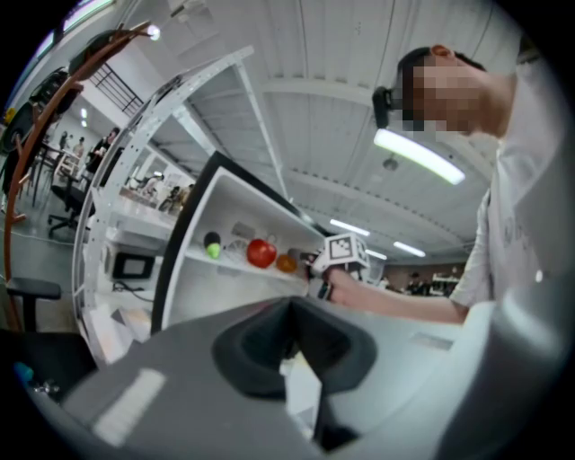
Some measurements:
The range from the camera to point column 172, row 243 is 0.18 meters.
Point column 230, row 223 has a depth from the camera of 0.44 meters.
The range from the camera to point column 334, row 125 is 1.52 meters.
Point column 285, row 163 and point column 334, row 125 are 1.33 meters apart.
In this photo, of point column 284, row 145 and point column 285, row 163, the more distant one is point column 285, row 163.
